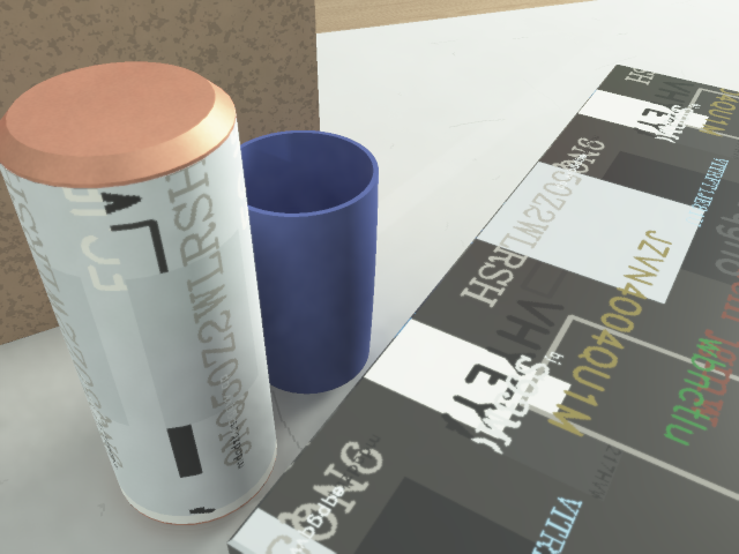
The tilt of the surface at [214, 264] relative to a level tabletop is 90°.
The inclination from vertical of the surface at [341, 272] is 1°.
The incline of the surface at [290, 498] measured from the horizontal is 0°.
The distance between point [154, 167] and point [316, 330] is 11cm.
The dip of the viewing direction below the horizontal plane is 40°.
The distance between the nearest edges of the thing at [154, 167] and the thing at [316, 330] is 1cm.
